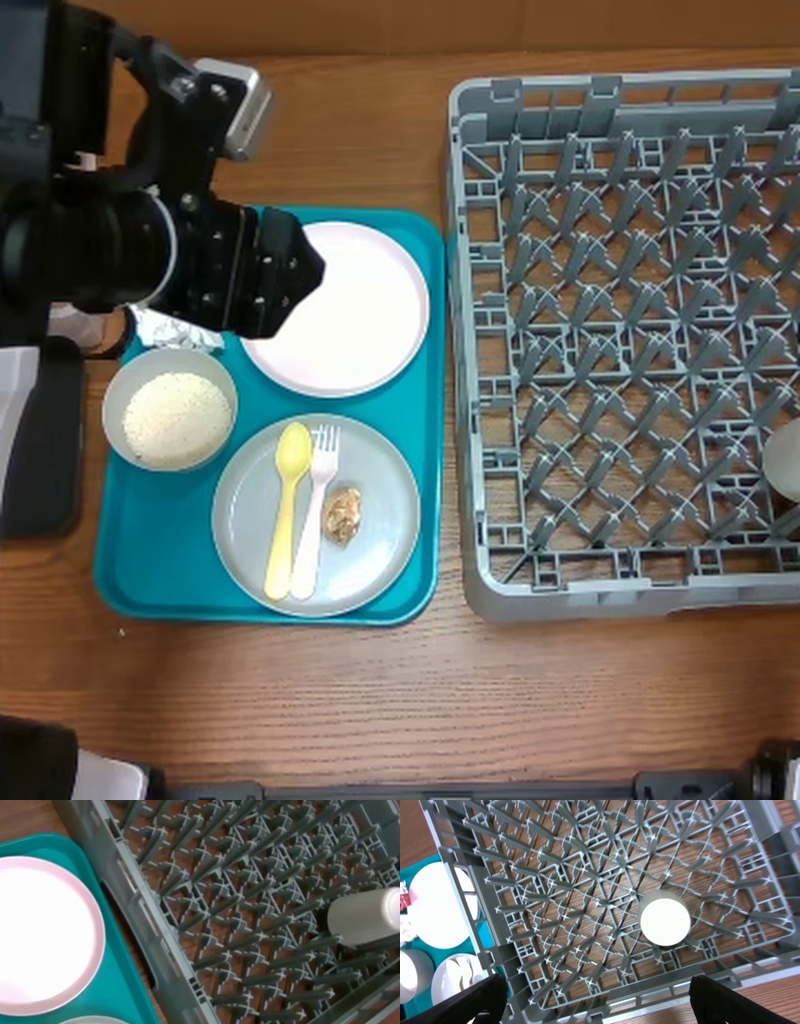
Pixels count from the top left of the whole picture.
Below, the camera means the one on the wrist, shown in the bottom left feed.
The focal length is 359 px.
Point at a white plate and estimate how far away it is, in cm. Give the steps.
Pixel: (18, 934)
Opposite edges: (2, 1013), (42, 859)
Size in pixels = √((42 - 2)² + (1013 - 859)²) = 159 px
Actual size ≈ 18.6 cm
Depth = focal length × actual size / size in pixels = 359 × 18.6 / 159 = 42.0 cm
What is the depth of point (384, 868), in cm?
59.7
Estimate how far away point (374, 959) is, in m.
0.552
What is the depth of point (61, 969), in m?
0.429
